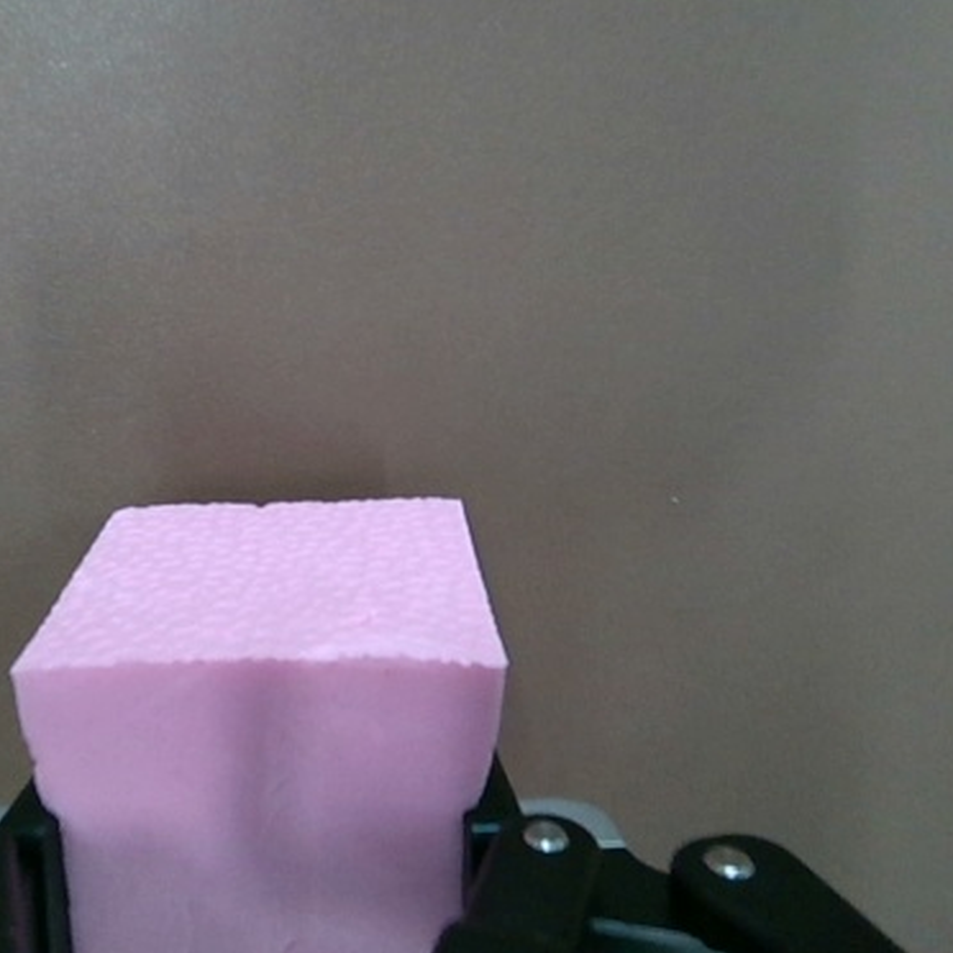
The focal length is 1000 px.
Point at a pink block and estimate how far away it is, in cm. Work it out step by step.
Location: (262, 687)
Opposite edges: (29, 748), (493, 748)
Span in pixels = 493 - 29 = 464 px
Real span ≈ 5.7 cm
Depth = focal length · real span / span in pixels = 1000 · 5.7 / 464 = 12.3 cm
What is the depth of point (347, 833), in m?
0.12
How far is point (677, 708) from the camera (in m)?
0.19
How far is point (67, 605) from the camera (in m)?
0.13
